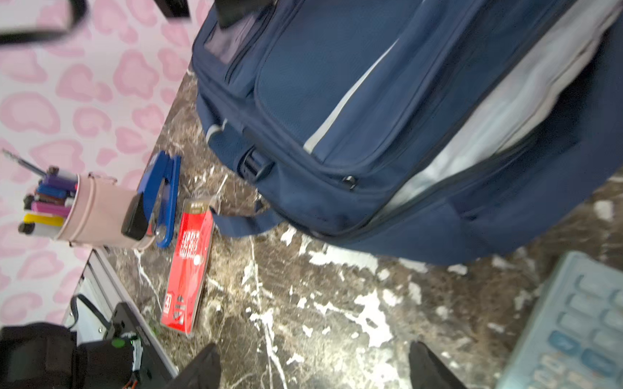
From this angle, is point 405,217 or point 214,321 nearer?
point 405,217

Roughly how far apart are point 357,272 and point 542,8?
0.190m

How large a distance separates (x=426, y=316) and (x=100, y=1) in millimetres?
705

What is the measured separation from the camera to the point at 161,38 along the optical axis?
55.0 cm

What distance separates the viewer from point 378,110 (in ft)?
0.535

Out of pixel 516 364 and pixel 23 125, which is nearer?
pixel 516 364

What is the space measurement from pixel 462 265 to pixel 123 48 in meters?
0.681

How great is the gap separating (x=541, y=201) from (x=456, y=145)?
0.046m

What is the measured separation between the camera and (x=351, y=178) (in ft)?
0.581

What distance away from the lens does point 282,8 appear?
9.57 inches

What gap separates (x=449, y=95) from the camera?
141 mm

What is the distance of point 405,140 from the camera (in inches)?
6.09

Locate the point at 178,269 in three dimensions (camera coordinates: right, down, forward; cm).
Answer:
(-18.8, 10.0, 34.3)

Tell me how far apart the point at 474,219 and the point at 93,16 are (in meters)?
0.681

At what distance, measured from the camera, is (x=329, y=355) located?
8.13 inches

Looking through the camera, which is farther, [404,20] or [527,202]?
[404,20]

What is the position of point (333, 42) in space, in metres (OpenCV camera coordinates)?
(0.018, -0.115, 0.198)

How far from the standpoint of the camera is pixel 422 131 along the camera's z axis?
150mm

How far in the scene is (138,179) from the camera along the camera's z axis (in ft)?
1.897

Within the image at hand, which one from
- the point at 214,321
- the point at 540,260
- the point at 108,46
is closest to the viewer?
the point at 540,260

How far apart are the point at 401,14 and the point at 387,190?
0.117 m

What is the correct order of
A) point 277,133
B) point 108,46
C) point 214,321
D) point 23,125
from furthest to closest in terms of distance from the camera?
1. point 108,46
2. point 23,125
3. point 214,321
4. point 277,133

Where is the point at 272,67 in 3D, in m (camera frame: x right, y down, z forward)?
(-0.036, -0.110, 0.228)
